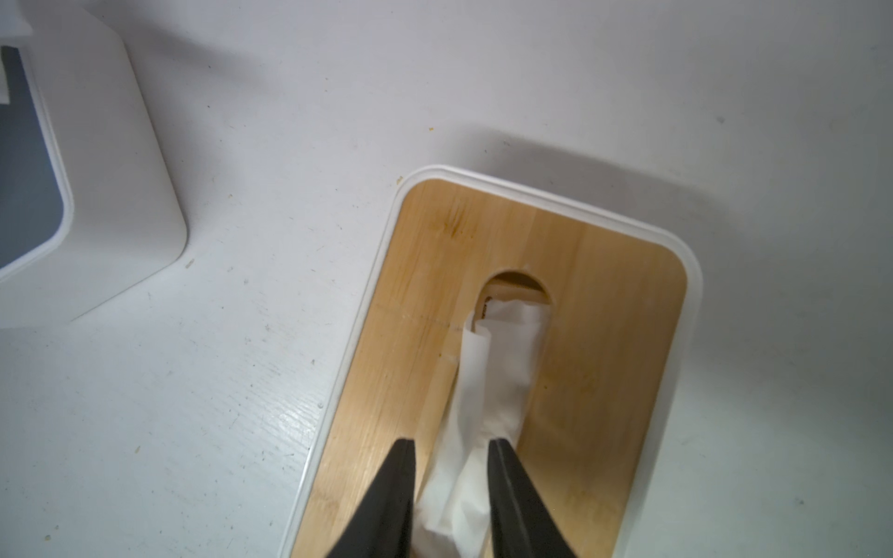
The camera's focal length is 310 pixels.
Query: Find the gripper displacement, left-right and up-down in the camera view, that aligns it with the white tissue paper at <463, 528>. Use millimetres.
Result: Right: 6 mm, down: 48 mm
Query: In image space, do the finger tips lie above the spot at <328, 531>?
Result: Yes
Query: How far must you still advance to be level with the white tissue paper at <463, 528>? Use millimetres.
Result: Approximately 6 mm
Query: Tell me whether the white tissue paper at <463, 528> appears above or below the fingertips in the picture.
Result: Below
